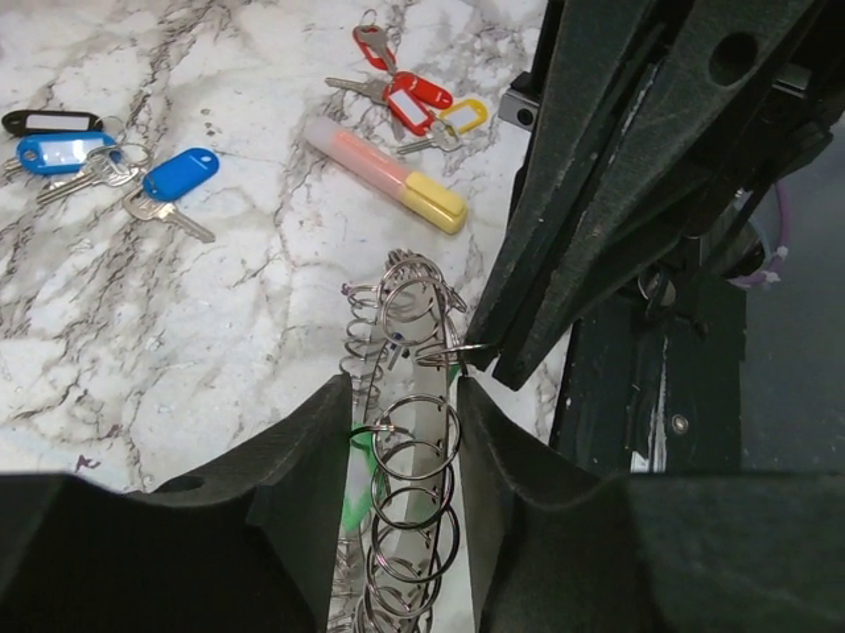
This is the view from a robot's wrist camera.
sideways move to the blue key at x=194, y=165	131 mm left
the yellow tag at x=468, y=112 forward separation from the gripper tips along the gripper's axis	299 mm
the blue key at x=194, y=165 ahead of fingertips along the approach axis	186 mm
